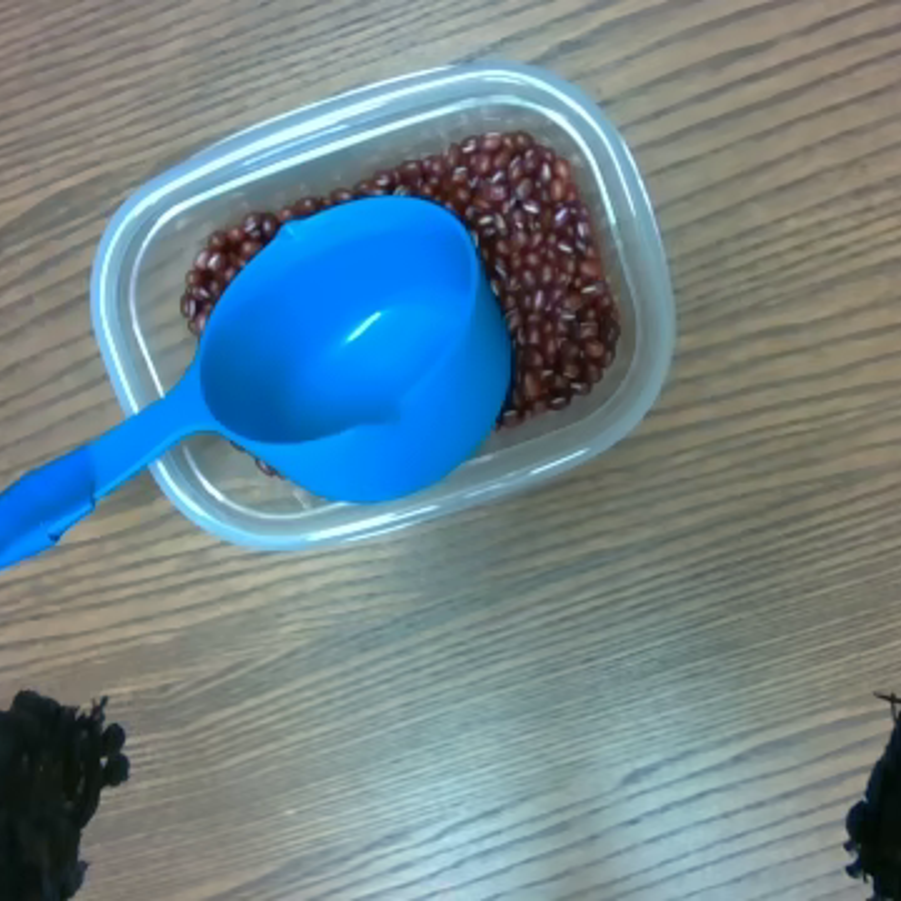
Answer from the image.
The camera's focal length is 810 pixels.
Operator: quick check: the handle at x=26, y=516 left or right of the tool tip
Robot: left
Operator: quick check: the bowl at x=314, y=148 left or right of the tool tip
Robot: left
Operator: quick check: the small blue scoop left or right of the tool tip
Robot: left
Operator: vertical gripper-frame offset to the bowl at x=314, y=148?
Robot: up by 2 in
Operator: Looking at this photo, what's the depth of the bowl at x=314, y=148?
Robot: about 9 in
